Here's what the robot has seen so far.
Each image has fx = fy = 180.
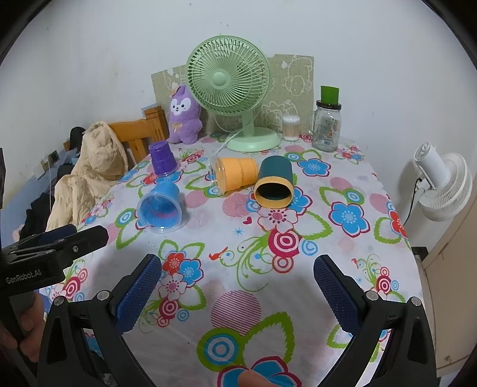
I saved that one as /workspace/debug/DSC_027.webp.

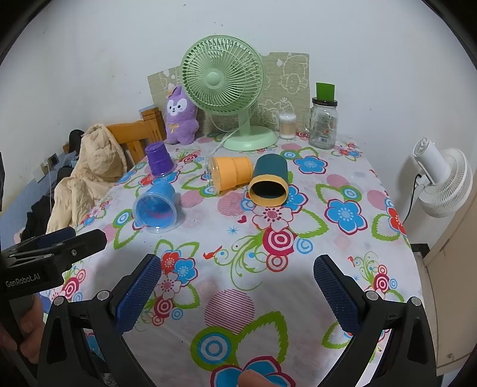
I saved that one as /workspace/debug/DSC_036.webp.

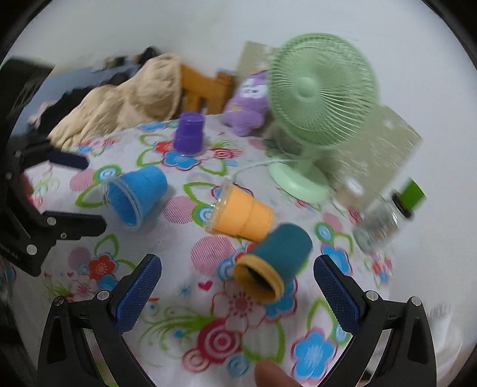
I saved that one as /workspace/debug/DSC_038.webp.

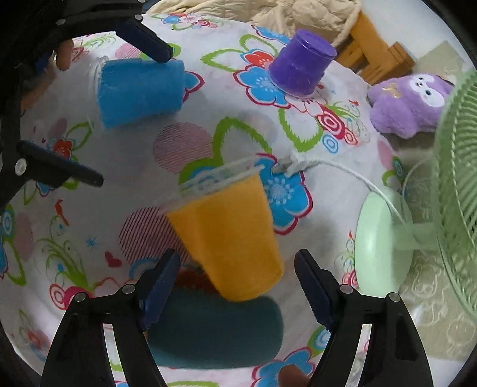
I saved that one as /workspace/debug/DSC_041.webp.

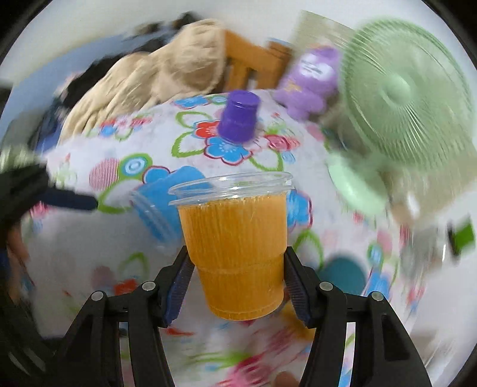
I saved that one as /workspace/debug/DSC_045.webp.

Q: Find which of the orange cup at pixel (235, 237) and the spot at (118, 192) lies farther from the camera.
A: The spot at (118, 192)
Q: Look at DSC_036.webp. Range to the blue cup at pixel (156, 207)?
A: 0.338 m
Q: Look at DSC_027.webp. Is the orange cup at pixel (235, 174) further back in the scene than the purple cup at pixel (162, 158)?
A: No
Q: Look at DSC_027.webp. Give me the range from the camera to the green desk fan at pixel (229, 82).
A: 0.348 m
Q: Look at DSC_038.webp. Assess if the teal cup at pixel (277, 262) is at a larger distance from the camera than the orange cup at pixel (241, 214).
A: No
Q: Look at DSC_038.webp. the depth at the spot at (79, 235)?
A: 0.094 m
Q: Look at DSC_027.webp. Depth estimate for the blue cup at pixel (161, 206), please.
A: 0.339 m
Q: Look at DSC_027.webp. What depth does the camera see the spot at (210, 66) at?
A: 0.334 m
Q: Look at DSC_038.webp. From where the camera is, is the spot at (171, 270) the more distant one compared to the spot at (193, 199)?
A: No
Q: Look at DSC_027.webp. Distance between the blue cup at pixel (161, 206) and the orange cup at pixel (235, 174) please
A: 0.157 m
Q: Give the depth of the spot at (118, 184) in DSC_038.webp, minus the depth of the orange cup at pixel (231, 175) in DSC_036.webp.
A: -0.153 m
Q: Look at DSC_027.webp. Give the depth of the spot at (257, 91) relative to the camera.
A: 0.368 m
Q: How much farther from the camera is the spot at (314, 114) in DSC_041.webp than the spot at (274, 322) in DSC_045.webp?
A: 0.029 m
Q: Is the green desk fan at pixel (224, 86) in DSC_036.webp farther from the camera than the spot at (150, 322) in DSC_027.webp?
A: Yes
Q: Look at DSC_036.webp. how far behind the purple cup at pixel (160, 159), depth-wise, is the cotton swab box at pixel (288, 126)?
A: 0.088 m
